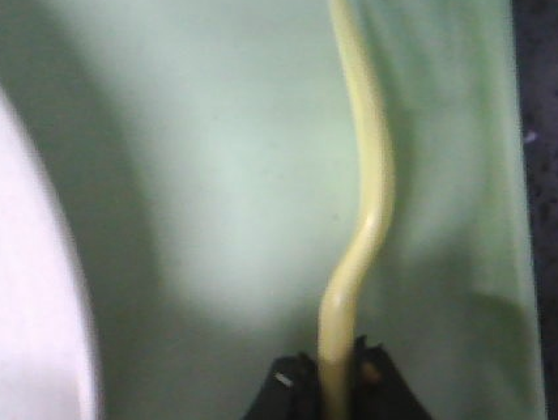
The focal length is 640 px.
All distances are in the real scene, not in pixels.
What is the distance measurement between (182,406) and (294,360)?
0.032 metres

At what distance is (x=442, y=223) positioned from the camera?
12.6 cm

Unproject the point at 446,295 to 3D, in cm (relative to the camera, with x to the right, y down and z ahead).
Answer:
(3.3, 1.7, 12.6)

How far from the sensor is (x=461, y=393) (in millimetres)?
125

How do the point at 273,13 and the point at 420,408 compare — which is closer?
the point at 420,408

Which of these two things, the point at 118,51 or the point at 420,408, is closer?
the point at 420,408

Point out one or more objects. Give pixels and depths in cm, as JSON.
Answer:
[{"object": "fork", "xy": [378, 179], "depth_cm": 12.5}]

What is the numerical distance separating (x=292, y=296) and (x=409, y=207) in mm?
30

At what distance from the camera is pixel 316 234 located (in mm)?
129

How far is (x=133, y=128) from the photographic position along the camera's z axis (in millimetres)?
133

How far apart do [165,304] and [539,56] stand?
0.091 m

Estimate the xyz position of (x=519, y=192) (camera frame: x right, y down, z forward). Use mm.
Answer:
(46, -3, 122)

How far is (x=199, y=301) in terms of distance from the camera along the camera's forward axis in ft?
0.429

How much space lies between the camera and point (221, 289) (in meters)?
0.130

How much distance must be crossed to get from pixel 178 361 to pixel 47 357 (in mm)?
27

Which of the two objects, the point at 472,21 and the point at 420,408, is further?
the point at 472,21

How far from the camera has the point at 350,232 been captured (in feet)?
0.421

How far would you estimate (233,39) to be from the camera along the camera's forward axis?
0.132 m
